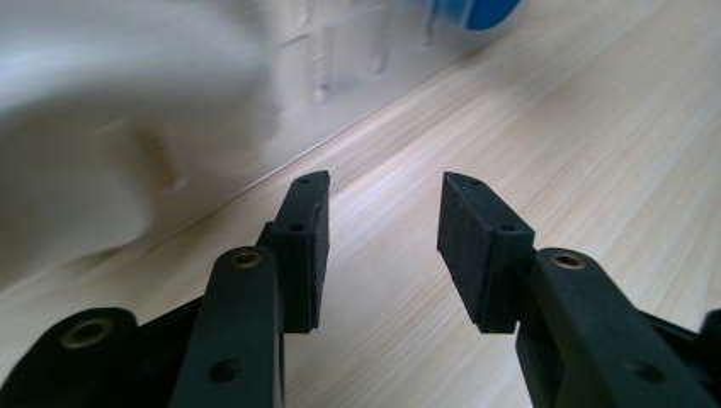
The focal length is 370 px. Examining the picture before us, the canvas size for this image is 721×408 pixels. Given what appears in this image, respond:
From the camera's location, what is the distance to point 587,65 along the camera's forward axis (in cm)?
26.0

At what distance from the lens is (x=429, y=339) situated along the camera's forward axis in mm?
152

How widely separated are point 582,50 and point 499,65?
72 millimetres

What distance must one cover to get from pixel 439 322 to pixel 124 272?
0.139 m

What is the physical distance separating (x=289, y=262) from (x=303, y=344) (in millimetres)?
81

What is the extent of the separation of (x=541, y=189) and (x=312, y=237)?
160 mm

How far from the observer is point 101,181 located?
0.124 m

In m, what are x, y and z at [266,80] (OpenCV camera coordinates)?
(-0.038, -0.049, 0.147)

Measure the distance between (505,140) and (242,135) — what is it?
14.8cm

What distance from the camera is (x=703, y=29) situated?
29.2 cm

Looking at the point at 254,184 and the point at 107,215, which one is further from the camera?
the point at 254,184

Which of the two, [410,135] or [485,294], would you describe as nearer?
[485,294]

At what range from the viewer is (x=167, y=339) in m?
0.067

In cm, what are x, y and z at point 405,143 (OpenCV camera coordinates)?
(2.6, -3.5, 21.1)

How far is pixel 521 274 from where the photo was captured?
79mm

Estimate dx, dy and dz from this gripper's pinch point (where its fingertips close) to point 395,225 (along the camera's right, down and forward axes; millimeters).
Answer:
(7, 8, 69)

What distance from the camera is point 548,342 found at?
7.2 cm

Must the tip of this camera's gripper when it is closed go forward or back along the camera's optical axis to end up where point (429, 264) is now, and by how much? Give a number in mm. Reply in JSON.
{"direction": "forward", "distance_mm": 59}

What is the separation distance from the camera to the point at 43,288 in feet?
0.513

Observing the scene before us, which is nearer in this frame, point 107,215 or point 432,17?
point 107,215

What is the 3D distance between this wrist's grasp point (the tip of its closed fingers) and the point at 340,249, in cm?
6.7

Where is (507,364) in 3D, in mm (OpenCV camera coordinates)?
(59, 64, 147)

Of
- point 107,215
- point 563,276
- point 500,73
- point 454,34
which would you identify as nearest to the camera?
point 563,276

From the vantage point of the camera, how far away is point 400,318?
0.511ft

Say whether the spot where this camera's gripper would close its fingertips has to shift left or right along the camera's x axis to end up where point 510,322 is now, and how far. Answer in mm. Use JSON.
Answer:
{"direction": "right", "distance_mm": 25}

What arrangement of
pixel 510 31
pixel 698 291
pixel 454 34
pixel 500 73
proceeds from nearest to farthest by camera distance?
1. pixel 698 291
2. pixel 454 34
3. pixel 500 73
4. pixel 510 31

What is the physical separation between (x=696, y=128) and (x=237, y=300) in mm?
291
